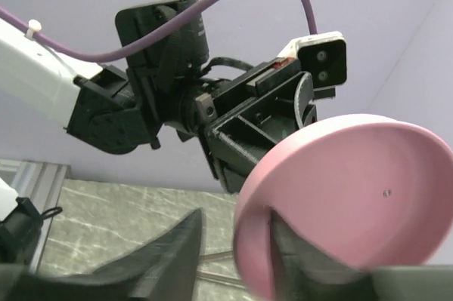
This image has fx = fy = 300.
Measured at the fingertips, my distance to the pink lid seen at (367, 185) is 72 mm.
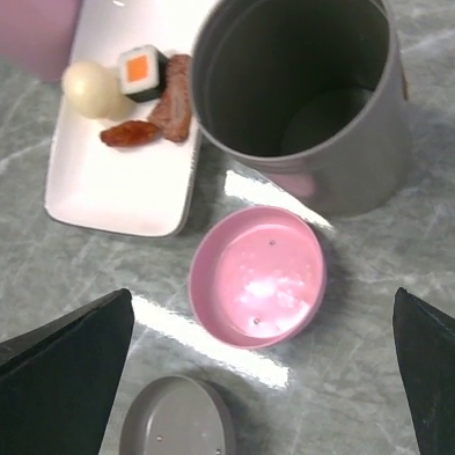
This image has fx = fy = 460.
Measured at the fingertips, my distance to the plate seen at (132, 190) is 299 mm.
